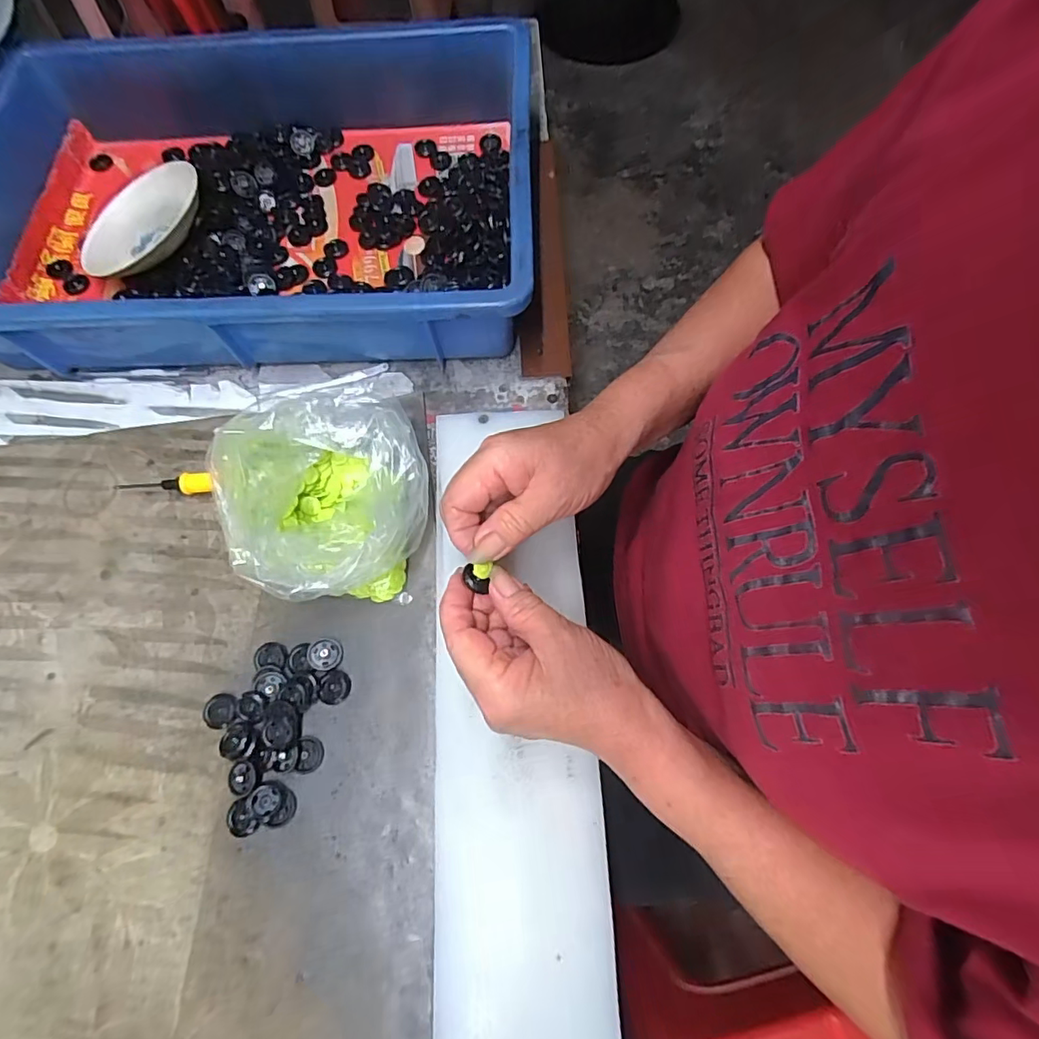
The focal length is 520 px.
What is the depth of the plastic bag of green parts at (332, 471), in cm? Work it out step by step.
Endpoints: (380, 370), (380, 601)
Actual size ≈ 14.8 cm
Size in pixels = 601 − 370 = 231 px
Distance from the camera = focal length × actual size / size in pixels = 520 × 14.8 / 231 = 33.3 cm
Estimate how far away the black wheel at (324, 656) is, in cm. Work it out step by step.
Endpoints: (306, 655), (343, 655)
Actual size ≈ 2.4 cm
Size in pixels = 343 − 306 = 37 px
Distance from the camera = focal length × actual size / size in pixels = 520 × 2.4 / 37 = 33.7 cm
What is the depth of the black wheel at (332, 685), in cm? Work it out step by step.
Endpoints: (334, 669), (334, 705)
Actual size ≈ 2.2 cm
Size in pixels = 705 − 669 = 36 px
Distance from the camera = focal length × actual size / size in pixels = 520 × 2.2 / 36 = 31.8 cm
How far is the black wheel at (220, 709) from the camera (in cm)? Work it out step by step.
Endpoints: (220, 693), (220, 730)
Actual size ≈ 2.3 cm
Size in pixels = 730 − 693 = 37 px
Distance from the camera = focal length × actual size / size in pixels = 520 × 2.3 / 37 = 32.3 cm
